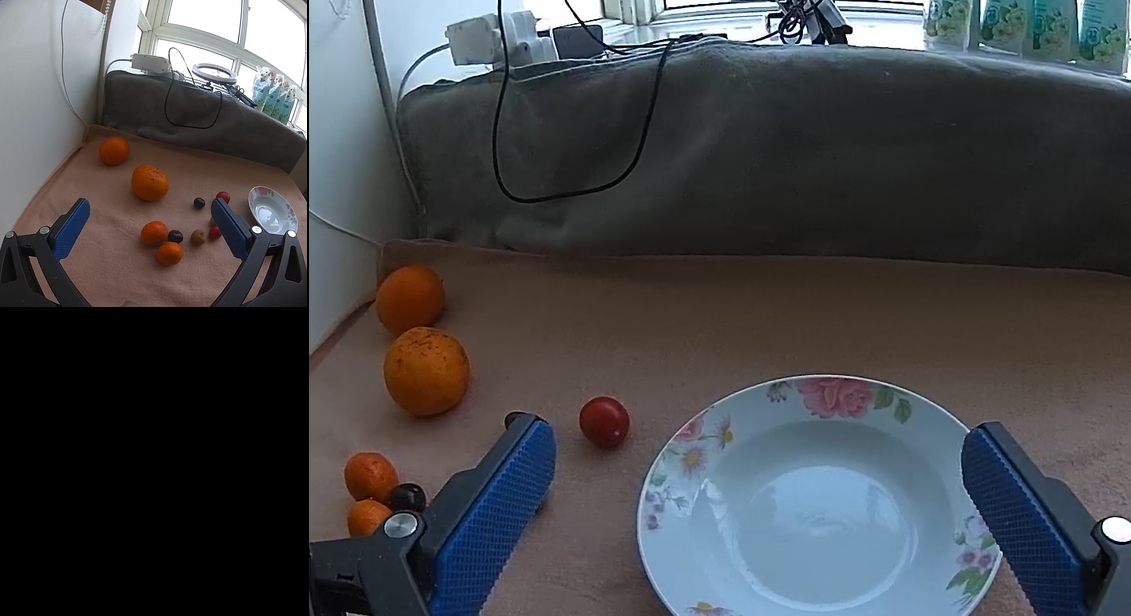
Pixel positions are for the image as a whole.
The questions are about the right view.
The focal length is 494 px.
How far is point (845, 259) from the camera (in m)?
0.428
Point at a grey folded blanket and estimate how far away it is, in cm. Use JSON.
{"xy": [832, 153], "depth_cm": 36.8}
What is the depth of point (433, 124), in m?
0.430
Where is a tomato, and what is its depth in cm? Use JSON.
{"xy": [602, 421], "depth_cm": 28.5}
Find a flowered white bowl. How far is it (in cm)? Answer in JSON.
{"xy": [671, 497], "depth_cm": 23.5}
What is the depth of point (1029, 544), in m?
0.071
